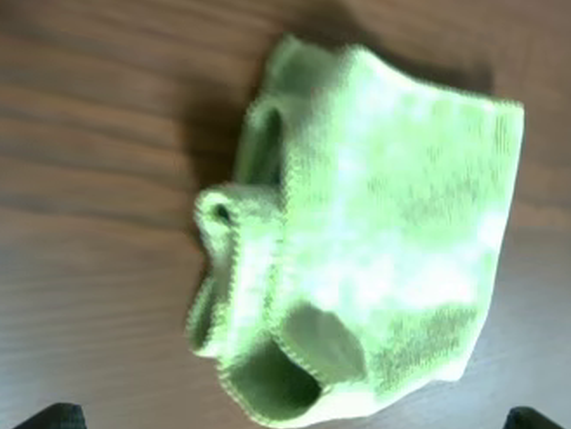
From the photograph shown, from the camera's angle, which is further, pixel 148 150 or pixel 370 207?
pixel 370 207

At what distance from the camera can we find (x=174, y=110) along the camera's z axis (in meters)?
0.191

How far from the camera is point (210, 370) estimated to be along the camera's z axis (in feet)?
0.753

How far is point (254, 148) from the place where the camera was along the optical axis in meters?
0.200

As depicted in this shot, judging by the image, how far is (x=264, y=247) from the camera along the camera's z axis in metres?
0.168

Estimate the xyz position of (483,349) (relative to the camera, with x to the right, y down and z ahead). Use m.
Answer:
(0.125, 0.086, 0.353)

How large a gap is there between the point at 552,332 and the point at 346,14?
299 millimetres

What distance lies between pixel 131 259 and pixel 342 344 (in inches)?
3.13

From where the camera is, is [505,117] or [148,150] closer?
[148,150]

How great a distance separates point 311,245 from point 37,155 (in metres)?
0.089

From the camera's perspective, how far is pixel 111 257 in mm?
192

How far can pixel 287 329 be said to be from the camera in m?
0.176

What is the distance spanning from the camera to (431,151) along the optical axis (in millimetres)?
236

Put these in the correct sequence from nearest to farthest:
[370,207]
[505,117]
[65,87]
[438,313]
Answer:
[65,87] < [370,207] < [438,313] < [505,117]

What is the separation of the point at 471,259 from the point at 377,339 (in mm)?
63

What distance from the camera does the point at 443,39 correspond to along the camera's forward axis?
0.257 m

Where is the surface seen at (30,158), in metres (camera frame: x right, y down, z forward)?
(-0.076, -0.016, 0.168)

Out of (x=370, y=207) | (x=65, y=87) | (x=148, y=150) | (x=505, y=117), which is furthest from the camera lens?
(x=505, y=117)

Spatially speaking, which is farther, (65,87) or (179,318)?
(179,318)

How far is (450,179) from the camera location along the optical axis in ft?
0.803

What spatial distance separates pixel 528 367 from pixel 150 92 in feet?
1.112

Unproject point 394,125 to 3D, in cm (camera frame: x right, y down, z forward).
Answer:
(4.2, -3.4, 21.7)
